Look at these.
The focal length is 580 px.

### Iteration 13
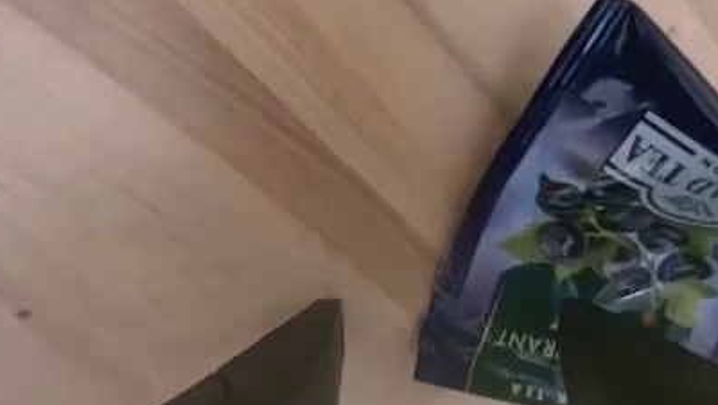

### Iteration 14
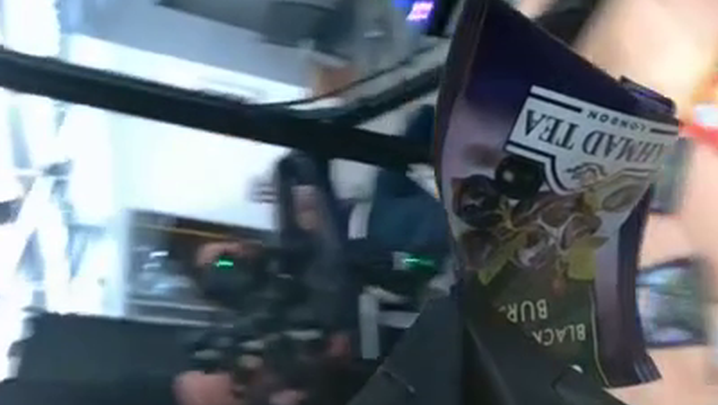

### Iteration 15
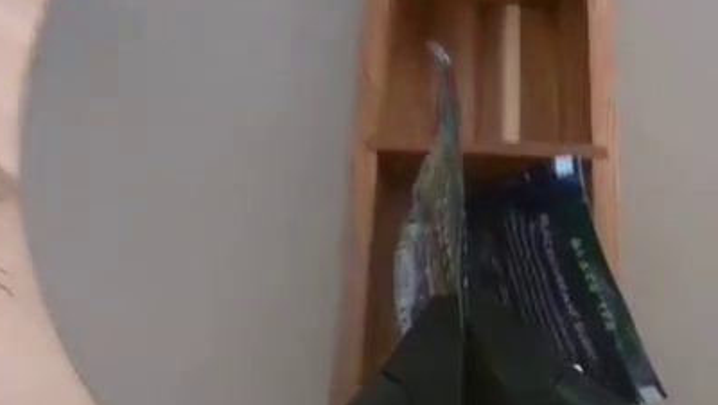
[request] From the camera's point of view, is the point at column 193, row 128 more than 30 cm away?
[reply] no
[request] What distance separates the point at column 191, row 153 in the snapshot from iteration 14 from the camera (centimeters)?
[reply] Roughly 456.7 cm from the viewpoint.
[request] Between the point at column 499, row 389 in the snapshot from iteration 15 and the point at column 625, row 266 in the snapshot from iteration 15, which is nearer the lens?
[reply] That would be the point at column 499, row 389 in the snapshot from iteration 15.
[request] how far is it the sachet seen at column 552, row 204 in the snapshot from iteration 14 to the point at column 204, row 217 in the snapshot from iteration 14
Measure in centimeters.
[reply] Around 461.8 cm.
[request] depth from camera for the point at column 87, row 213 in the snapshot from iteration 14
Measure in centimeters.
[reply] It's roughly 439.9 cm from the lens.
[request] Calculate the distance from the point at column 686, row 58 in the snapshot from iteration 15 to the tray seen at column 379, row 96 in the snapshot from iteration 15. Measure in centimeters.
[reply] I get 13.5 cm.
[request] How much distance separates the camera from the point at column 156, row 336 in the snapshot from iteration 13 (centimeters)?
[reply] Its depth is about 10.2 cm.
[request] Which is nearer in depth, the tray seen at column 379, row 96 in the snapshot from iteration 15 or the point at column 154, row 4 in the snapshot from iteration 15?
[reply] The closer one is the tray seen at column 379, row 96 in the snapshot from iteration 15.
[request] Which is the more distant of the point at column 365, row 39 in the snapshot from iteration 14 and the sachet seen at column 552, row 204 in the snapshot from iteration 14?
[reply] The point at column 365, row 39 in the snapshot from iteration 14.
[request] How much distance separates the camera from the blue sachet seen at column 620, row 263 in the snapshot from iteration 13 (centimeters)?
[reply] The camera is 9.8 cm from the blue sachet seen at column 620, row 263 in the snapshot from iteration 13.
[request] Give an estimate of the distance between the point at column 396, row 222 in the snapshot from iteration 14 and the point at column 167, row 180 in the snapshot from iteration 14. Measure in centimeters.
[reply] approx 389.9 cm
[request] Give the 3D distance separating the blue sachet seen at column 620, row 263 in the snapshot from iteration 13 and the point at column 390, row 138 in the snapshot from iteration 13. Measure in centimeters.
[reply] I get 4.5 cm.
